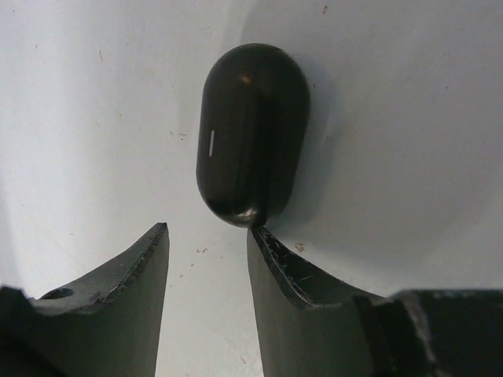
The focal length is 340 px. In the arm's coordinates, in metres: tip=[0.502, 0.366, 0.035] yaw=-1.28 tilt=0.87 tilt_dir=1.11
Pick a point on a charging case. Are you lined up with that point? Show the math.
Charging case: pixel (253, 133)
Where the gripper would land if lowered vertically: (229, 218)
Offset right in the picture ≈ 0.029 m
Offset up in the picture ≈ 0.047 m
Picture right, in the arm's axes = (cos(yaw), sin(yaw)) = (cos(-1.28), sin(-1.28)) = (0.287, -0.958)
Picture up, in the arm's axes = (-sin(yaw), cos(yaw)) = (0.958, 0.287)
Move = offset right × picture right + offset up × picture up = 0.029 × (0.287, -0.958) + 0.047 × (0.958, 0.287) = (0.053, -0.014) m
Target = tip + move = (0.502, 0.366) + (0.053, -0.014) = (0.555, 0.352) m
Distance to move = √(0.053² + (-0.014)²) = 0.055 m
Lined up (within 0.02 m)? 0.055 ≥ 0.02, so no
